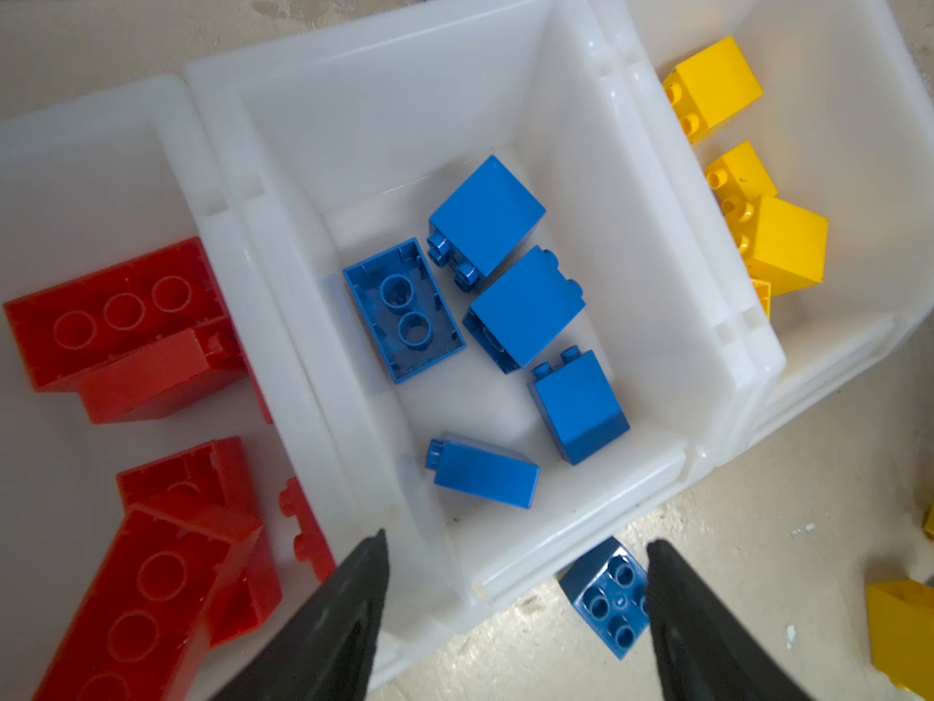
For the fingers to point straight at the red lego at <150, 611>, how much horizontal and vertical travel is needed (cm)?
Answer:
left 10.7 cm; down 3.1 cm
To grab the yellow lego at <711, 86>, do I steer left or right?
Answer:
right
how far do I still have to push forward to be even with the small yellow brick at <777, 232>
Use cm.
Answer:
about 12.6 cm
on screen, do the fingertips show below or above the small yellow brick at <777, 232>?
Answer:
below
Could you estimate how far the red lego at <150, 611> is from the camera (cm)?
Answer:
about 11.5 cm
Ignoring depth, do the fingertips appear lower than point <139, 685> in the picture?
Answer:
no
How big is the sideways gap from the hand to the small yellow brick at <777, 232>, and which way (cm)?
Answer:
right 12.6 cm
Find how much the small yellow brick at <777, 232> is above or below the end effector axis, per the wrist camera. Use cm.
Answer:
up 4.7 cm
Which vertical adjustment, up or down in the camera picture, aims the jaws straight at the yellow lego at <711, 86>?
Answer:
up
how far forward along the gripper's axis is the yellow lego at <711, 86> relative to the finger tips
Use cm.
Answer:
about 15.9 cm
